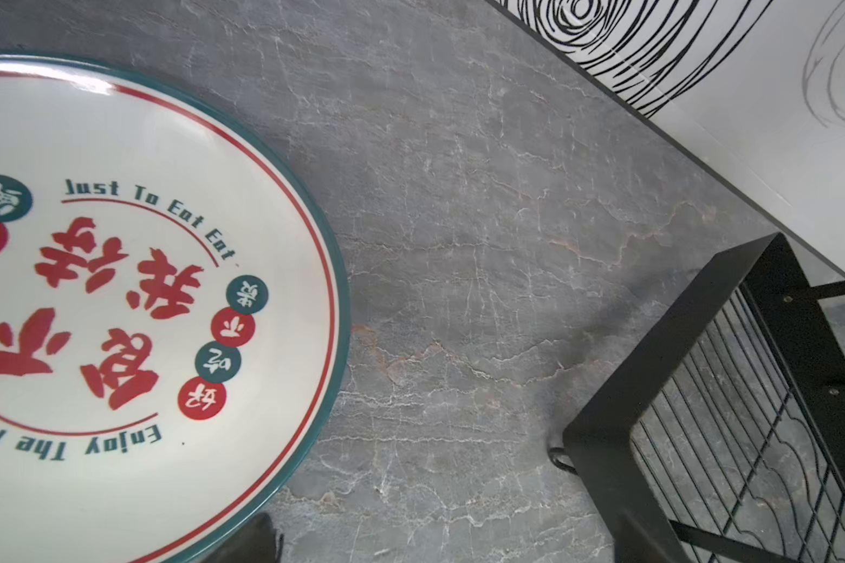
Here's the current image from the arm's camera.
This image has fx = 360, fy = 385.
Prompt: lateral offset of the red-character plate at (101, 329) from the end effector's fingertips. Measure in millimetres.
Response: left 149 mm

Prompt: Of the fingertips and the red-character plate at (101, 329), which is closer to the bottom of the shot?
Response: the fingertips

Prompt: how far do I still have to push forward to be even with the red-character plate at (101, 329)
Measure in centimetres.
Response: 8 cm

